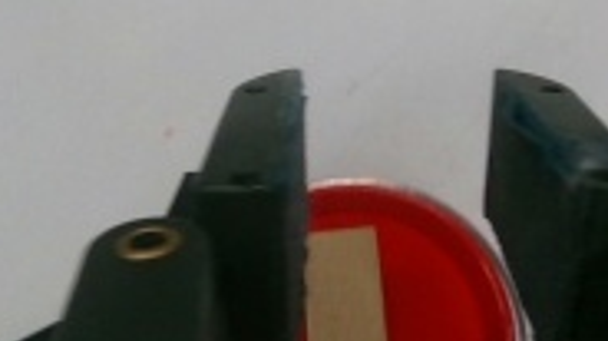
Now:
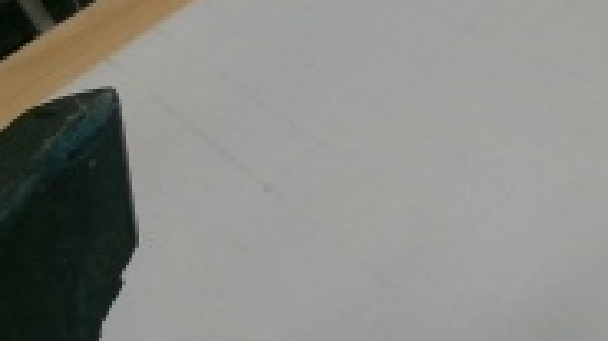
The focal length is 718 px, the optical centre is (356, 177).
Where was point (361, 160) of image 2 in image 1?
out of view
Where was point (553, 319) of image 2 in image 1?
out of view
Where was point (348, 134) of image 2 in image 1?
out of view
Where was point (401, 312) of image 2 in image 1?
[439, 29]
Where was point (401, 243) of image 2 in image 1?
out of view
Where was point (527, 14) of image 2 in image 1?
out of view
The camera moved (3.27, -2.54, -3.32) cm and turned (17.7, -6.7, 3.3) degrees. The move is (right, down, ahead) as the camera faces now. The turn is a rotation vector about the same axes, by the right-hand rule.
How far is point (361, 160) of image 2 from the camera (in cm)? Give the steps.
Same point in image 1: out of view, so can't triangulate
Estimated depth ≈ 28.9 cm
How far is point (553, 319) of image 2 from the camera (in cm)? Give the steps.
Same point in image 1: out of view, so can't triangulate
Estimated depth ≈ 22.5 cm
